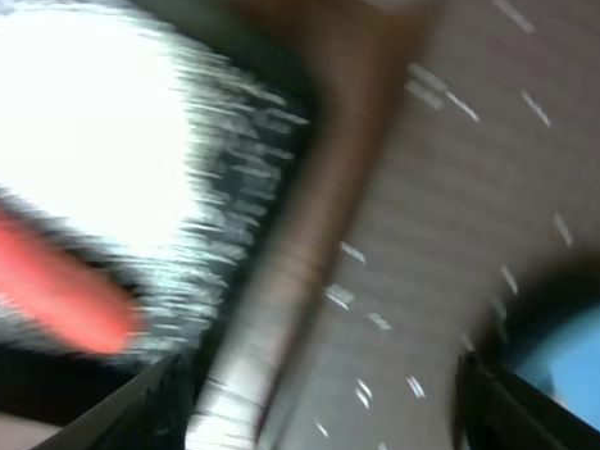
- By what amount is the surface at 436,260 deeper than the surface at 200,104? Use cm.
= 4.5
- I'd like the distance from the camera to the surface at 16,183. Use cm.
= 19.2
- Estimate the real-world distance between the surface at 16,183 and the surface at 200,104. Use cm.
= 8.9
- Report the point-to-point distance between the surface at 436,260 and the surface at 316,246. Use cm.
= 7.6
